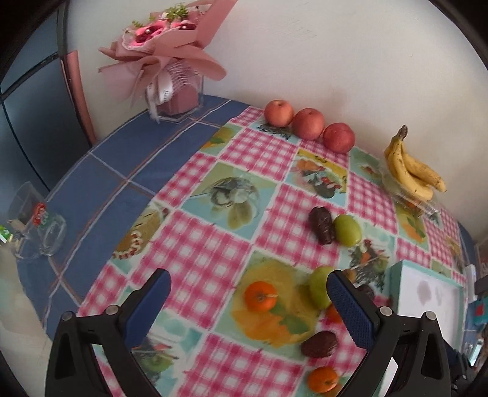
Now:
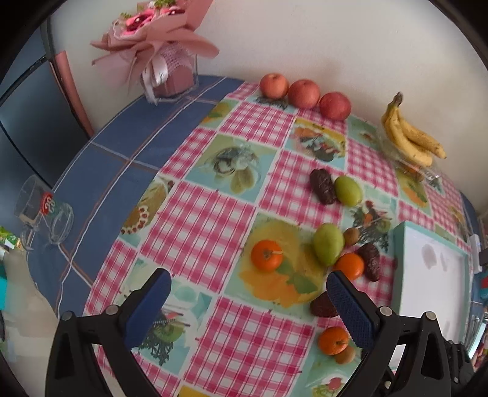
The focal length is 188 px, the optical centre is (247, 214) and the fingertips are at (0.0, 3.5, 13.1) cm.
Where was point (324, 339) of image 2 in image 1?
[313, 378]
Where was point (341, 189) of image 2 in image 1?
[341, 228]
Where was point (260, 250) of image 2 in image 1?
[254, 291]
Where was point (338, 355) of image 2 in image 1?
[326, 392]
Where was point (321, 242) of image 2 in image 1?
[316, 286]
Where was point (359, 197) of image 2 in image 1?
[358, 237]
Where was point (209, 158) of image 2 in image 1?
[207, 188]
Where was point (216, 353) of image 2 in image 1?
[203, 386]
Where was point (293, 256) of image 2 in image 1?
[287, 297]
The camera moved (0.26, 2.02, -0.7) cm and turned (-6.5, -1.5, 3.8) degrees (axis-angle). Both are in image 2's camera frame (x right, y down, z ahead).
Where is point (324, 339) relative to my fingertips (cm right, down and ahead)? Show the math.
Match in image 1: (313, 378)
Lens distortion: too large to triangulate
Estimated depth ≈ 15.9 cm
Right of the camera ≈ 8.5 cm
Down from the camera ≈ 13.6 cm
Offset = (right, down, depth) - fingertips = (8.5, 13.6, 15.9) - (0.0, 3.5, 13.1) = (8.5, 10.1, 2.8) cm
Is that point where the fingertips would close? no
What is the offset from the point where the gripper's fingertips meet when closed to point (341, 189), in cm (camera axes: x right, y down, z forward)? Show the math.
Match in image 1: (341, 228)
Lens distortion: too large to triangulate
Estimated depth ≈ 24.0 cm
Right of the camera ≈ 13.4 cm
Down from the camera ≈ -3.6 cm
Offset = (right, down, depth) - fingertips = (13.4, -3.6, 24.0) - (0.0, 3.5, 13.1) = (13.4, -7.1, 10.9) cm
Is that point where the fingertips would close? no
